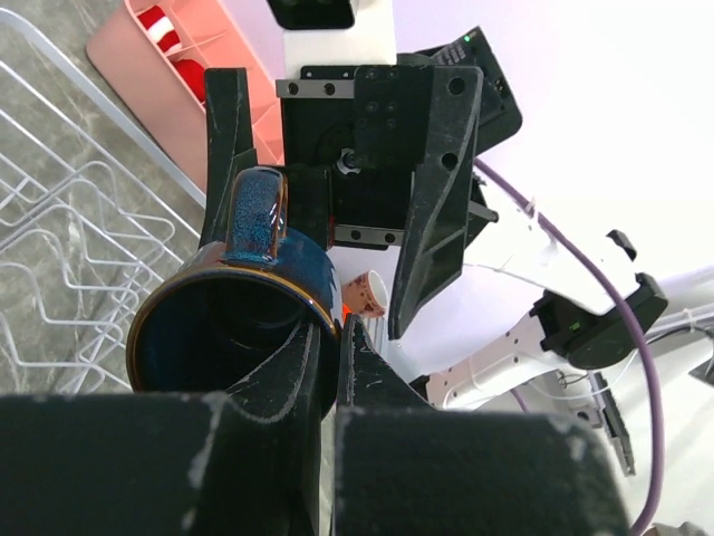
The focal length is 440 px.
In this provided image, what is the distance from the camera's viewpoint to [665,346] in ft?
2.886

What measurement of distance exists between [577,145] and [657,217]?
0.672 ft

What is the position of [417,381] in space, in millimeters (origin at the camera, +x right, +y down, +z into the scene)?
(92, 163, 647)

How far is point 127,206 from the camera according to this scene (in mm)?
444

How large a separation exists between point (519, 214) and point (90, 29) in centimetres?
51.2

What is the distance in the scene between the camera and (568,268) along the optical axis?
391 mm

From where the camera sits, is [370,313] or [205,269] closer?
[205,269]

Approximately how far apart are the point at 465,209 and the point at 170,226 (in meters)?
0.379

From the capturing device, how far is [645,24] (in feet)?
1.959

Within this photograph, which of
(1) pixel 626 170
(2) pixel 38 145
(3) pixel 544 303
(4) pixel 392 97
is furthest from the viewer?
(1) pixel 626 170

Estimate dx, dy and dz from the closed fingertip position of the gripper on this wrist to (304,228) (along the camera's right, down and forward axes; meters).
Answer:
(-0.023, -0.042, 0.101)

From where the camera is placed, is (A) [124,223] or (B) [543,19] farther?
(B) [543,19]

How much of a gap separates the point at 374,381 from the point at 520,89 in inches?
27.18

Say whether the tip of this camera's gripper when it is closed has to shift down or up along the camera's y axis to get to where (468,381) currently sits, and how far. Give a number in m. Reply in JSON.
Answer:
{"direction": "down", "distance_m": 0.125}

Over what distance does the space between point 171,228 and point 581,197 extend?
0.649 meters

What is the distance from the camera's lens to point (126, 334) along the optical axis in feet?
1.276

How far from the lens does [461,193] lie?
0.696ft

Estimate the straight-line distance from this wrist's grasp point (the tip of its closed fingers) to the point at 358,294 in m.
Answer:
0.579

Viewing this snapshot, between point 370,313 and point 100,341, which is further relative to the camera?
point 370,313

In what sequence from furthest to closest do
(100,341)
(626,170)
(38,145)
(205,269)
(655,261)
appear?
(655,261) → (626,170) → (38,145) → (100,341) → (205,269)

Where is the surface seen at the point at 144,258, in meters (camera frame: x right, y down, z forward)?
(-0.213, -0.012, 0.439)

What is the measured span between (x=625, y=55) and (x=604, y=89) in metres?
0.049

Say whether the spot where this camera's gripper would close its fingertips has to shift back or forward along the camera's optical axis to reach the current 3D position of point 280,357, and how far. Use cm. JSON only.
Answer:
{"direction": "back", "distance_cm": 4.9}

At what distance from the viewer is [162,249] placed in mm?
463

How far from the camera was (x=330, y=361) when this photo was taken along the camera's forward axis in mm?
99

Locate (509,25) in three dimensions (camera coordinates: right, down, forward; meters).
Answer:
(0.218, -0.348, 0.614)

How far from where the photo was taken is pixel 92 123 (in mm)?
444
